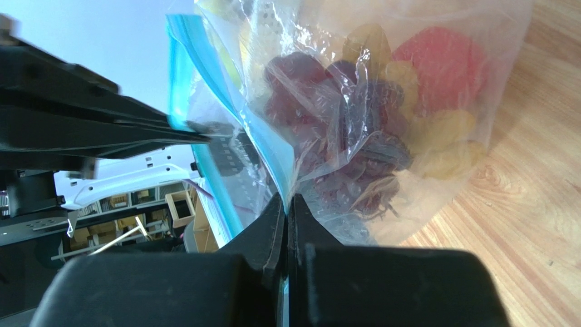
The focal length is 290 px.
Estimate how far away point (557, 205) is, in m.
0.22
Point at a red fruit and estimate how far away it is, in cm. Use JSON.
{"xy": [446, 56], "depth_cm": 22.8}
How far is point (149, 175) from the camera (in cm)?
44.5
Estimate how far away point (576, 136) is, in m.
0.20
